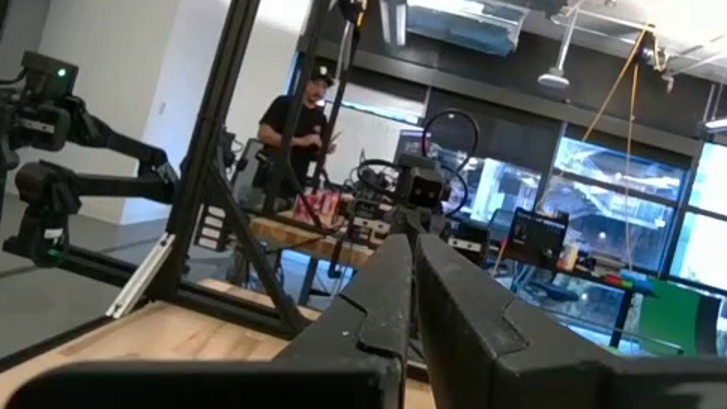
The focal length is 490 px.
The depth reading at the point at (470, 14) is 4.04 metres.
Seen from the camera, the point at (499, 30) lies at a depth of 4.21 metres.
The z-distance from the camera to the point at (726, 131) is 4.23 metres.
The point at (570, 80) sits 4.36 metres from the camera.
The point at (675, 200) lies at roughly 4.32 metres from the camera.
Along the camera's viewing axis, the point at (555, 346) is 0.06 metres out.
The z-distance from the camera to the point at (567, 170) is 4.40 metres.
